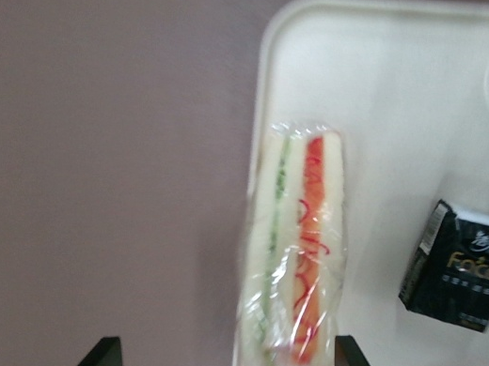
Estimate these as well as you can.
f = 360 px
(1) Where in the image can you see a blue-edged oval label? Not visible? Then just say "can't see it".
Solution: can't see it
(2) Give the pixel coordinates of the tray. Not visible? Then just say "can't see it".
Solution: x=391, y=130
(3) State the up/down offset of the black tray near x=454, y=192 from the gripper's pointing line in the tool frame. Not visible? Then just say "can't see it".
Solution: can't see it
